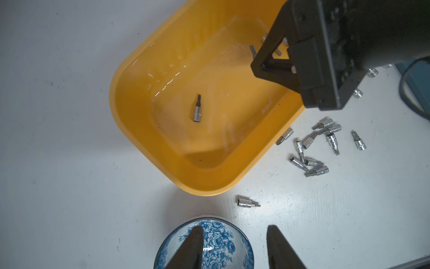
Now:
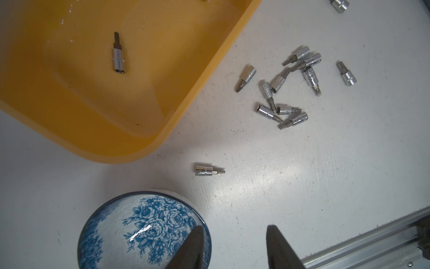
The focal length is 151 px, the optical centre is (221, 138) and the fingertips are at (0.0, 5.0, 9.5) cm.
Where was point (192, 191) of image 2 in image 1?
[231, 218]
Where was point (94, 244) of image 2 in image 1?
[163, 255]
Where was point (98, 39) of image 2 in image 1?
[185, 97]
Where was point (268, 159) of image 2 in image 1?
[294, 199]
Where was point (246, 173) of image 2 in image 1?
[276, 208]
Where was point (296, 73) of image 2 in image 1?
[321, 136]
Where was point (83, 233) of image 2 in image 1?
[162, 245]
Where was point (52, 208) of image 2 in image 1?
[120, 218]
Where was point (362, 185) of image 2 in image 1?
[367, 231]
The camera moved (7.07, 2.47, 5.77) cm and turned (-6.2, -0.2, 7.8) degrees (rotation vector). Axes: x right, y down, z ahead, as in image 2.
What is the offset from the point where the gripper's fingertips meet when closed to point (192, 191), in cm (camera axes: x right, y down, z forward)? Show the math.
In image 1: (231, 218)
Lens distortion: small
Corrected for the turn = (231, 218) rotated by (6.2, 0.2, -7.8) degrees = (240, 196)
Parallax in x = 240 - 192 = 48 px
Pixels from centre = 240 - 221 = 19 px
Depth = (focal length × move right - pixels from centre × move ahead) / parallax = (151 × 7.07 - 19 × 5.77) / 48 = (1067.57 - 109.63) / 48 = 957.94 / 48 = 20.0 cm
Right of the camera ≈ -3.9 cm
Down from the camera ≈ 6.5 cm
From the fingertips = (right, down, depth) - fingertips = (-3.9, 6.5, 20.0) - (0.0, 5.0, 9.5) = (-3.9, 1.5, 10.5) cm
Would the fingertips close on that exact spot? no
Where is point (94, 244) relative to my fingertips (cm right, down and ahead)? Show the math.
In image 1: (163, 255)
Lens distortion: small
Corrected for the turn = (163, 255) rotated by (6.2, 0.2, -7.8) degrees = (182, 237)
Parallax in x = 182 - 94 = 88 px
Pixels from centre = 182 - 221 = -39 px
Depth = (focal length × move right - pixels from centre × move ahead) / parallax = (151 × 7.07 - (-39) × 5.77) / 88 = (1067.57 - (-225.03)) / 88 = 1292.6 / 88 = 14.7 cm
Right of the camera ≈ -12.5 cm
Down from the camera ≈ 9.6 cm
From the fingertips = (right, down, depth) - fingertips = (-12.5, 9.6, 14.7) - (0.0, 5.0, 9.5) = (-12.5, 4.6, 5.2) cm
Would the fingertips close on that exact spot? no
